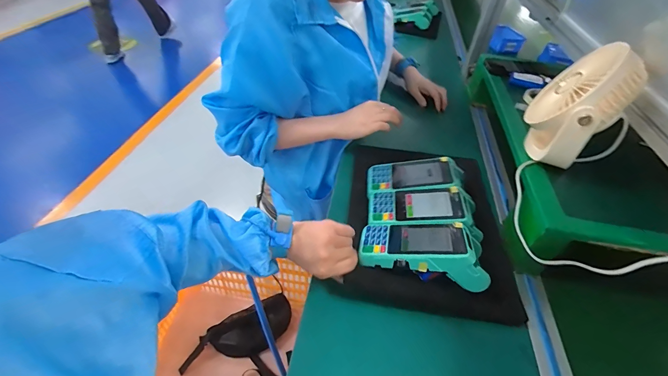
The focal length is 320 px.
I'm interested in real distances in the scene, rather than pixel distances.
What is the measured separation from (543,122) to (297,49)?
400 mm

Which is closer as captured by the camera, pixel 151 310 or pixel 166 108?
pixel 151 310

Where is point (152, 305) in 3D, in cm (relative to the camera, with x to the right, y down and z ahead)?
(-17.9, 11.6, 31.7)

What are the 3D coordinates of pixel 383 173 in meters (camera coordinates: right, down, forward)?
(0.089, -0.026, 0.581)

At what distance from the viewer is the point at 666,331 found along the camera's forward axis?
18.42 inches

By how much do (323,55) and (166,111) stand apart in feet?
5.835

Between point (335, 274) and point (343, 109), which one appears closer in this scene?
point (335, 274)

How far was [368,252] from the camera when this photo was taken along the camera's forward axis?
0.439 m

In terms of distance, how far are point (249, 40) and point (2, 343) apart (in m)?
0.476

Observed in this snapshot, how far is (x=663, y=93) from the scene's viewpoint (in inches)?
16.46

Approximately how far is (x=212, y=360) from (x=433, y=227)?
0.890m

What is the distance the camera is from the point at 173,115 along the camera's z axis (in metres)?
1.963

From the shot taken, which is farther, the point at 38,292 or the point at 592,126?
the point at 592,126

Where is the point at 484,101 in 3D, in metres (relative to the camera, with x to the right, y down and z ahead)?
(0.411, -0.236, 0.879)

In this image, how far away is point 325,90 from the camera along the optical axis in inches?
23.65

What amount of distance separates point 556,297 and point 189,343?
3.311 ft

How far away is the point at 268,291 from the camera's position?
3.688 feet

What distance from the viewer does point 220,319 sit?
1083mm

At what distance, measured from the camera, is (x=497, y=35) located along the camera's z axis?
3.904ft

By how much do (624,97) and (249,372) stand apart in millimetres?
1087

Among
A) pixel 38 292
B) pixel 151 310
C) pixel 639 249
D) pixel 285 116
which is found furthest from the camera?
pixel 285 116

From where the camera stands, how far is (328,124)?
2.106ft

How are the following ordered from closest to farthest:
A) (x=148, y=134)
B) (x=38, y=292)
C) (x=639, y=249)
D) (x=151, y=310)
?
(x=38, y=292) < (x=151, y=310) < (x=639, y=249) < (x=148, y=134)
